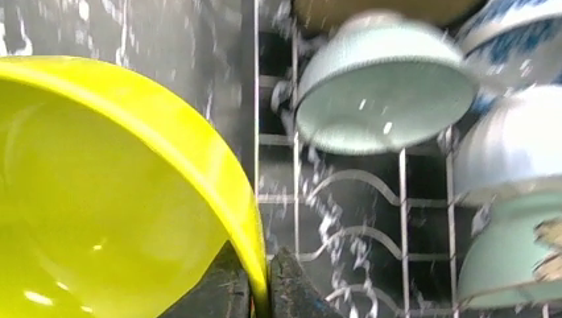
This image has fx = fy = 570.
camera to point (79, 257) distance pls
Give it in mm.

180

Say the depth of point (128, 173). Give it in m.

0.165

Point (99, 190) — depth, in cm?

16.9

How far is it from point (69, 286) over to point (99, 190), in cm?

3.7

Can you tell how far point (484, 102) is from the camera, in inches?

17.9

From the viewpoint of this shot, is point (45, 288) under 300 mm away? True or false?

true

